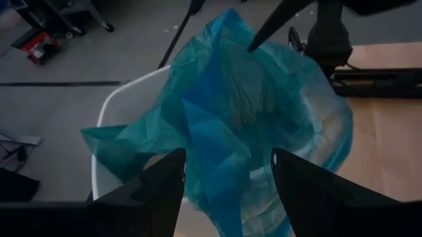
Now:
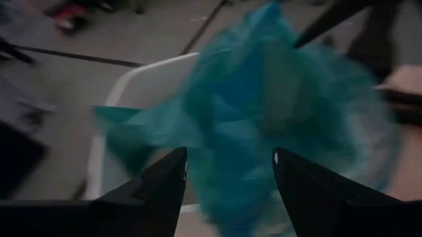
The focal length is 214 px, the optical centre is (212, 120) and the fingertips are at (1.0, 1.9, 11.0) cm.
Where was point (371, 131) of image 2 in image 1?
[319, 111]
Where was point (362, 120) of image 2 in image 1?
[311, 103]
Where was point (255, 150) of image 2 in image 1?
[228, 142]
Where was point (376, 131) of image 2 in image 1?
[325, 109]
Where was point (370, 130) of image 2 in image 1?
[319, 110]
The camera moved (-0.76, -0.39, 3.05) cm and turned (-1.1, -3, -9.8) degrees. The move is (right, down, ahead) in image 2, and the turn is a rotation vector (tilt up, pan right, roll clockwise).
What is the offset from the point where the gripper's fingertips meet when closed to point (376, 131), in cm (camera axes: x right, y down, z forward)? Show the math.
Same point in image 1: (325, 109)
Lens distortion: small
Corrected for the turn = (325, 109) rotated by (1.1, 3, 9.8) degrees = (340, 125)
Disparity in x = 340 − 376 = -36 px
Pixels from centre = 340 − 212 = 128 px
Depth = (focal length × move right − pixels from centre × move ahead) / disparity = (214 × (-0.76) − 128 × 3.05) / (-36) = (-162.64 − 390.4) / (-36) = -553.04 / (-36) = 15.4 cm
Right of the camera ≈ 12.0 cm
Down from the camera ≈ 0.8 cm
Offset = (right, down, depth) − fingertips = (12.0, 0.8, 15.4) − (1.0, 1.9, 11.0) = (11.0, -1.1, 4.4) cm
Between the fingers? no
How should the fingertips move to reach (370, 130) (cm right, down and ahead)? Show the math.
Same point in image 1: (319, 110)
Lens distortion: small
Corrected for the turn = (319, 110) rotated by (1.1, 3, 9.8) degrees = (334, 125)
Disparity in x = 334 − 370 = -36 px
Pixels from centre = 334 − 212 = 122 px
Depth = (focal length × move right − pixels from centre × move ahead) / disparity = (214 × (-0.76) − 122 × 3.05) / (-36) = (-162.64 − 372.1) / (-36) = -534.74 / (-36) = 14.9 cm
Right of the camera ≈ 11.2 cm
Down from the camera ≈ 0.7 cm
Offset = (right, down, depth) − fingertips = (11.2, 0.7, 14.9) − (1.0, 1.9, 11.0) = (10.2, -1.2, 3.9) cm
Between the fingers? no
